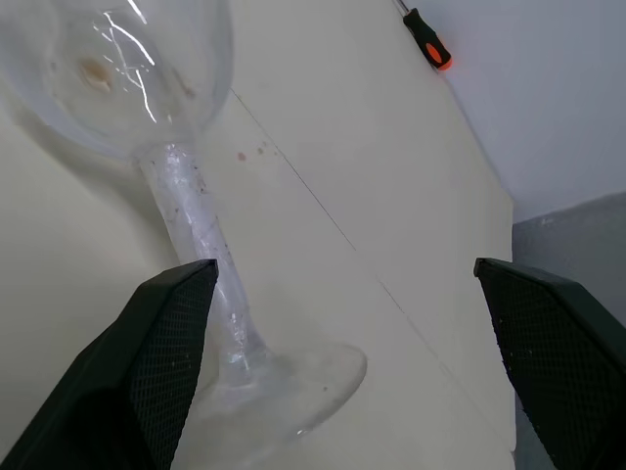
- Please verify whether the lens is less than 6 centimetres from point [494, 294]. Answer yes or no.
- No.
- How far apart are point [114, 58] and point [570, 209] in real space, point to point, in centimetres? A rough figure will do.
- 70 centimetres.
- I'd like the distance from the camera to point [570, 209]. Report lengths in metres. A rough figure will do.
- 0.63 metres.
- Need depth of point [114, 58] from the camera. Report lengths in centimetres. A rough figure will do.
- 14 centimetres.
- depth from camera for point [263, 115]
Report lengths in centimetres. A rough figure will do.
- 24 centimetres.
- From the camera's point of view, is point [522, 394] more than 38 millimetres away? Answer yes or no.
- Yes.
